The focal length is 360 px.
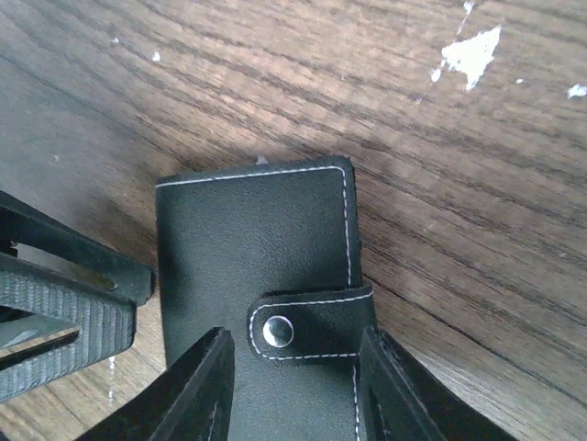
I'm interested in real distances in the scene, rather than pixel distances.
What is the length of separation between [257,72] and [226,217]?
0.059 metres

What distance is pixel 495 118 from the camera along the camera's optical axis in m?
0.109

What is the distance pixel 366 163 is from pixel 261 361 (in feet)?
0.242

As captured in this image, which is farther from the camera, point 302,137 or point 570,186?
point 302,137

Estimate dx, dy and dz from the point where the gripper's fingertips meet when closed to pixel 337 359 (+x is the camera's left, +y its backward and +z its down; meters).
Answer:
(-0.012, -0.012, 0.007)

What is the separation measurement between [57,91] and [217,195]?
118mm

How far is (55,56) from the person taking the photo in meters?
0.173

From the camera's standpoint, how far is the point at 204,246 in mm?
122

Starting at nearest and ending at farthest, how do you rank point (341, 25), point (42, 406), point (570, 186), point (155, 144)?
point (570, 186)
point (341, 25)
point (155, 144)
point (42, 406)

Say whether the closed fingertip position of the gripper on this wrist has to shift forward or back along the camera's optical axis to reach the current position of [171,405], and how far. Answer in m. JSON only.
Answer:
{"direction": "back", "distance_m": 0.038}

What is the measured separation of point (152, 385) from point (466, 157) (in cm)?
10.5

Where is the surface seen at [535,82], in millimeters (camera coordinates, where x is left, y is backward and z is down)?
(-72, -105, -41)

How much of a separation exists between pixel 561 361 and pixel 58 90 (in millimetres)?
231

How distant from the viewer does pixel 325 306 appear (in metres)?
0.107

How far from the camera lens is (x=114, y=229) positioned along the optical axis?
16.3 cm

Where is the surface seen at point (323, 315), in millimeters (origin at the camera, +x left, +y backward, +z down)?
(-9, -107, 28)

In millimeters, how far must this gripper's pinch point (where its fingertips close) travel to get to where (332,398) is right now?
26

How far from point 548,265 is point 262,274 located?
0.283 ft

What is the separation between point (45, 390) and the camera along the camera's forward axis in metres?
0.182

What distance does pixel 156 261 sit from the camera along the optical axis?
0.155 m

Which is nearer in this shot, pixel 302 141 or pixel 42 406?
pixel 302 141

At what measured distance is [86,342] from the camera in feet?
0.352

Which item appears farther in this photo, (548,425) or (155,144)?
(155,144)

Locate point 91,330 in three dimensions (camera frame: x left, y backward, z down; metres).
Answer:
(0.061, -0.107, 0.033)

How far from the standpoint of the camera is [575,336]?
0.103 metres

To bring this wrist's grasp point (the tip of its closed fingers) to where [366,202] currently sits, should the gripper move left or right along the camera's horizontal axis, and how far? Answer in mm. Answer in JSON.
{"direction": "right", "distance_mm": 24}

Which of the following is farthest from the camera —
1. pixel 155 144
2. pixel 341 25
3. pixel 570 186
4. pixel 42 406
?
pixel 42 406
